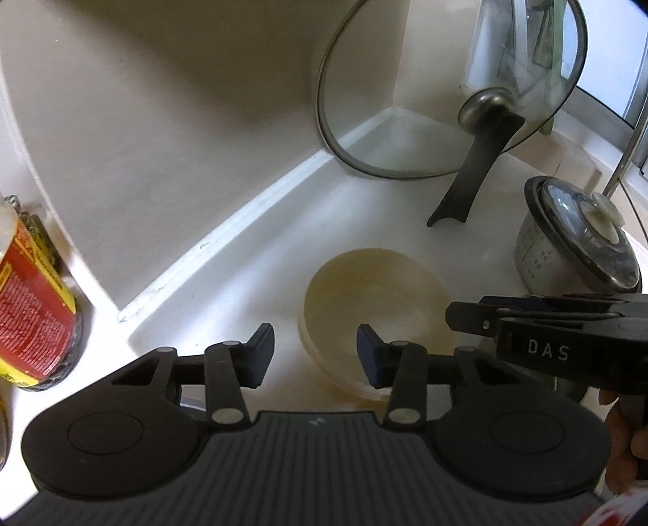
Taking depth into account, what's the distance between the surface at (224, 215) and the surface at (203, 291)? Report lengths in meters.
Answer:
about 0.061 m
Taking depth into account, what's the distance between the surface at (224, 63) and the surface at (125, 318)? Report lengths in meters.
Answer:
about 0.173 m
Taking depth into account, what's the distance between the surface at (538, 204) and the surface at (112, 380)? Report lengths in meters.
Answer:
about 0.351 m
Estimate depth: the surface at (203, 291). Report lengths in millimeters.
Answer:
about 218 mm
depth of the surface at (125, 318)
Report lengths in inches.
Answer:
about 6.6 in
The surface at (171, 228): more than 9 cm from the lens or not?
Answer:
yes
